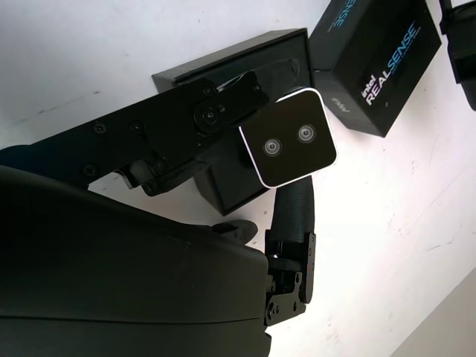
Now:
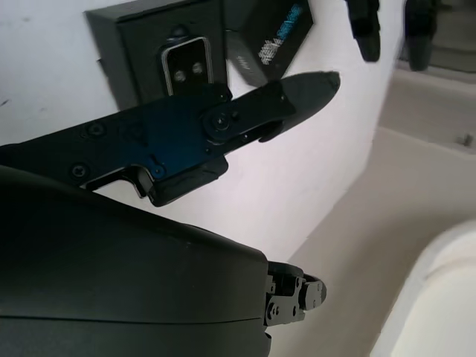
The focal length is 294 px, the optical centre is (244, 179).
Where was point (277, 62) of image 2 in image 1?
[386, 100]
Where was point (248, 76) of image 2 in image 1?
[348, 120]
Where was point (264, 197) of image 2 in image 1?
[372, 258]
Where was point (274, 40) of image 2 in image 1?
[383, 74]
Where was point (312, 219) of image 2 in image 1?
[440, 283]
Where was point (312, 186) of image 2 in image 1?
[439, 243]
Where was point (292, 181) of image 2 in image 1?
[411, 238]
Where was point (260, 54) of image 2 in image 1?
[364, 93]
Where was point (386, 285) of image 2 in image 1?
out of view
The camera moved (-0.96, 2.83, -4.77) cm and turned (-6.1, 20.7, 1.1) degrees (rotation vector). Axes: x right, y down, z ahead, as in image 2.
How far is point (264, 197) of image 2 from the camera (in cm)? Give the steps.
Match in image 1: (372, 258)
Lens distortion: small
Corrected for the turn = (372, 258) rotated by (6.1, -20.7, -1.1) degrees = (258, 219)
Disparity in y = 219 - 197 = 22 px
Pixels from centre = 219 - 179 = 40 px
Depth = (focal length * move down - pixels from centre * move ahead) / disparity = (294 * 2.83 - 40 * (-4.77)) / 22 = (832.02 - (-190.8)) / 22 = 1022.82 / 22 = 46.5 cm
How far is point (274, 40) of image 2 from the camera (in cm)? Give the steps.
Match in image 1: (383, 74)
Lens distortion: small
Corrected for the turn = (383, 74) rotated by (6.1, -20.7, -1.1) degrees = (269, 47)
Disparity in y = 47 - 40 = 7 px, too small to triangulate
Depth by eye: about 28.9 cm
